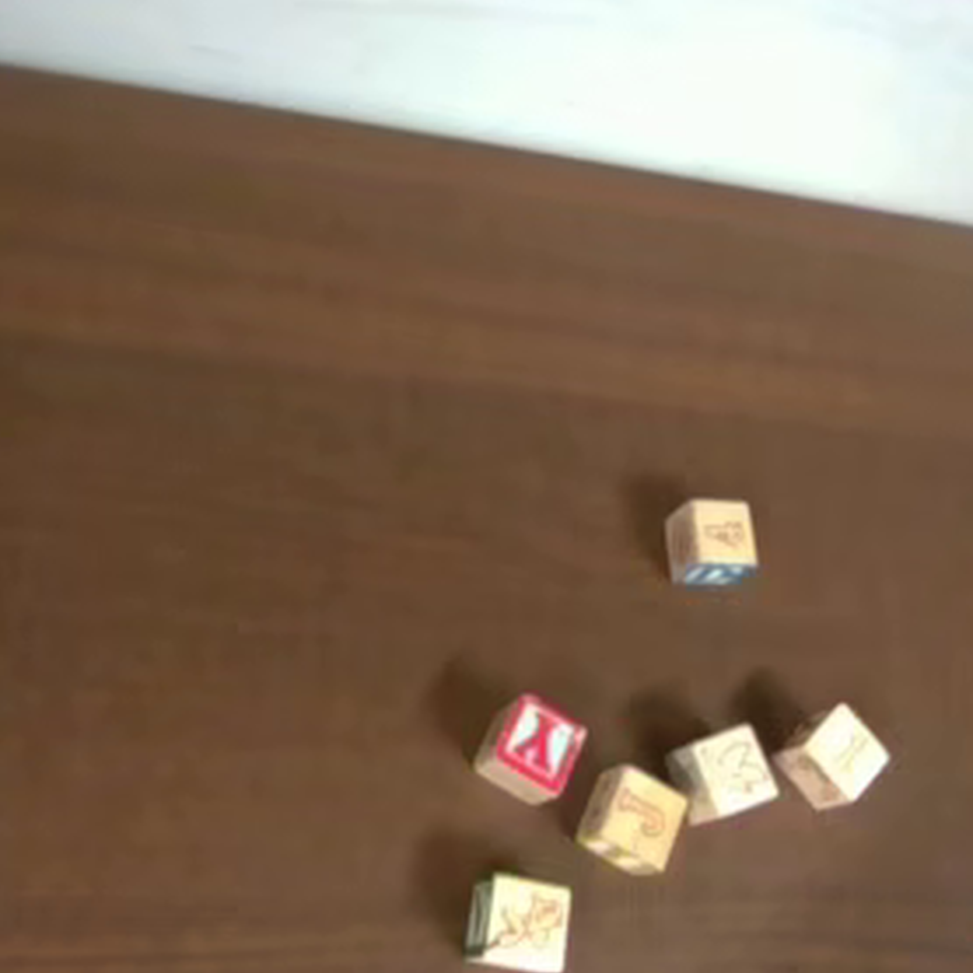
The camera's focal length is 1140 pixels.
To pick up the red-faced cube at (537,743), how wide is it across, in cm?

3.6 centimeters

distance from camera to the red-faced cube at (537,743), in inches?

17.7 inches

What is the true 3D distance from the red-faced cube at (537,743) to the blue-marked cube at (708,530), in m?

0.130 meters

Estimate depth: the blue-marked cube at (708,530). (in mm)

514 millimeters

